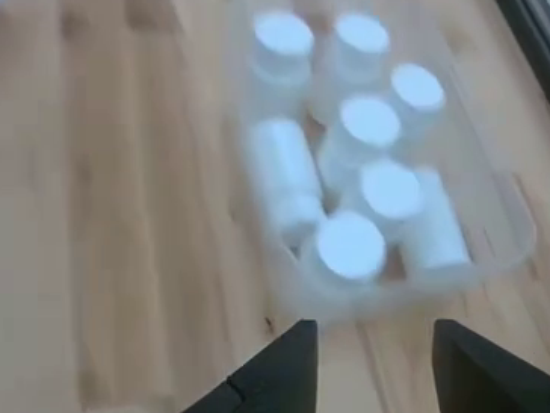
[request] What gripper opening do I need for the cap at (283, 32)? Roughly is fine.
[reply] Best guess: 3 cm.
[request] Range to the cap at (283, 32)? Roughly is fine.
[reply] 29 cm or so.
